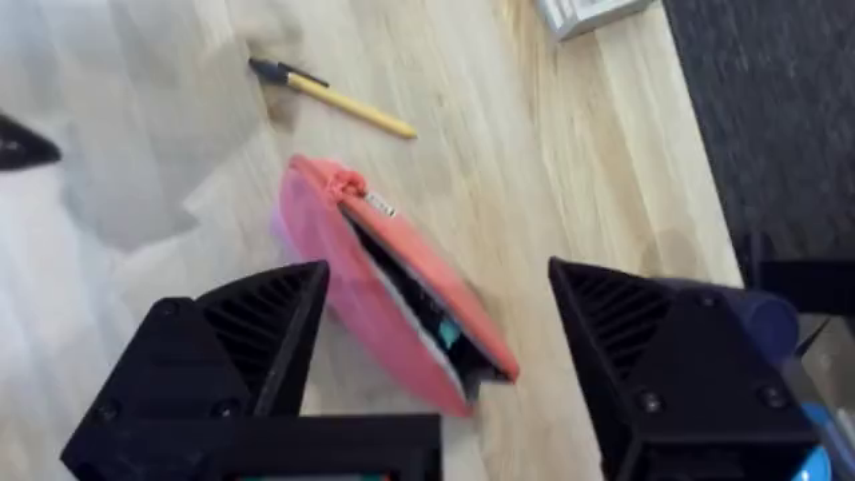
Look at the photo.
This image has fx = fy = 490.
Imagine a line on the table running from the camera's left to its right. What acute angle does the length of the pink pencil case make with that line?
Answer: Approx. 46 degrees.
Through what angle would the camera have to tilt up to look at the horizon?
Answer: Approx. 77 degrees.
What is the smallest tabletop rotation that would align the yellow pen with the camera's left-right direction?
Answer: Approx. 20 degrees.
